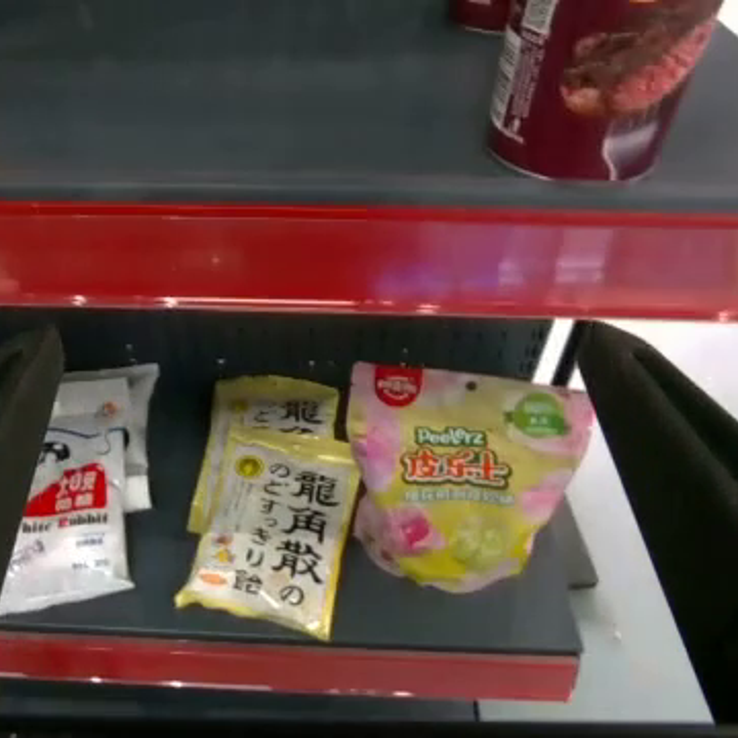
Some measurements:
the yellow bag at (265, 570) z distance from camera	58.5 cm
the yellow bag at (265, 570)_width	12.0 cm
